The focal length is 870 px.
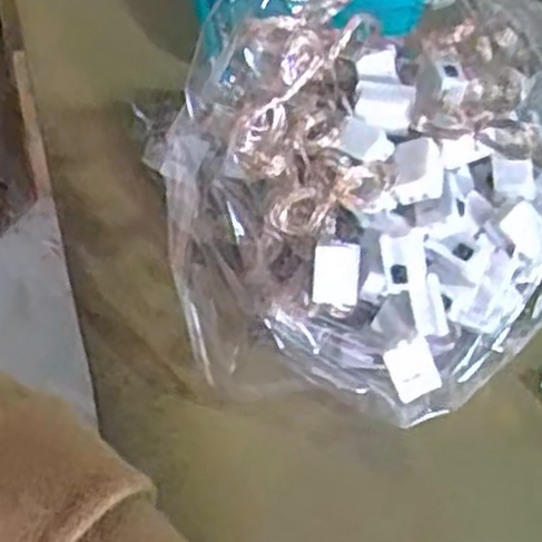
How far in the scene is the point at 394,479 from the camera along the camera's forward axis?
1.264 feet

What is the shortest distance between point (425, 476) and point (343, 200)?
127 millimetres

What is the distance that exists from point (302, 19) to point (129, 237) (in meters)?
0.147

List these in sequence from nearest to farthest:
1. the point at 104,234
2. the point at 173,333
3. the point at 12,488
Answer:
the point at 12,488 < the point at 173,333 < the point at 104,234

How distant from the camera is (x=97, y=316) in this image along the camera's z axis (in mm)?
438

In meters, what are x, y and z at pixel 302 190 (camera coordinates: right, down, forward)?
(0.013, -0.034, 0.388)

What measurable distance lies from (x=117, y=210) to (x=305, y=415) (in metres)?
0.164

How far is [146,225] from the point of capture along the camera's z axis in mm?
476

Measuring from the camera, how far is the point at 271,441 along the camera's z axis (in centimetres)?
39.5

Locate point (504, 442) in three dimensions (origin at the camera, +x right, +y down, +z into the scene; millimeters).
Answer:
(107, 79, 408)

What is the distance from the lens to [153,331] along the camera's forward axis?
43.1 centimetres

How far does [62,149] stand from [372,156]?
0.688 ft

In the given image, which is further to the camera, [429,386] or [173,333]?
[173,333]

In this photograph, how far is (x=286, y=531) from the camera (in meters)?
0.363

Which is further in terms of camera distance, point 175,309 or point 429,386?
point 175,309

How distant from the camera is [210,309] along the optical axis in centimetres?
40.2

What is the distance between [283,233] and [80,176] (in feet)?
0.522

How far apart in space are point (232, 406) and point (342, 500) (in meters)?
0.067

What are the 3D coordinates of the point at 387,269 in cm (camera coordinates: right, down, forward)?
(5.0, 0.0, 38.3)

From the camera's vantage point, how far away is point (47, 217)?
4.496 ft

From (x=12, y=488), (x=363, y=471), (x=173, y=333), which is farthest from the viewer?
(x=173, y=333)

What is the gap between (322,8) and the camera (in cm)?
39.6

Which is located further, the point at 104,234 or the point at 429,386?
the point at 104,234
